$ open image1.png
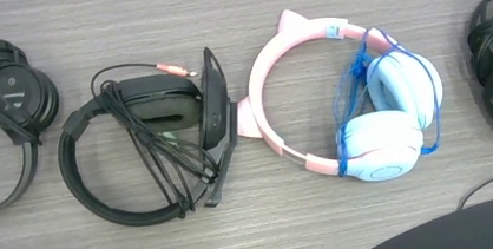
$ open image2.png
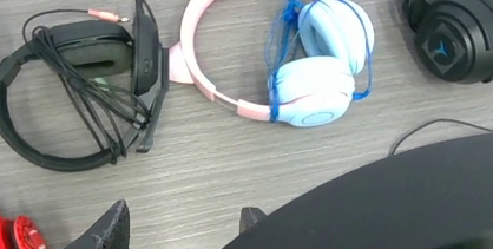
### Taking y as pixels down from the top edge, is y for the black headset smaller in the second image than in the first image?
yes

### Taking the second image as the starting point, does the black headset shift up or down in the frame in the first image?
down

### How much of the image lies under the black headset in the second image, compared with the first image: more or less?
more

